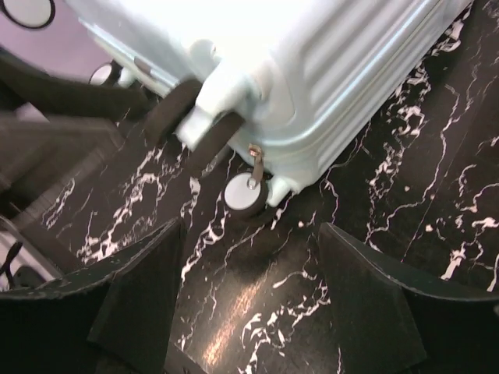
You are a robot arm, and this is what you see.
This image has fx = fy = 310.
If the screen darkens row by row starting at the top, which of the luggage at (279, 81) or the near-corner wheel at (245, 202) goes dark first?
the luggage
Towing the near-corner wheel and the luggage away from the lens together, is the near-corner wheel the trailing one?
no
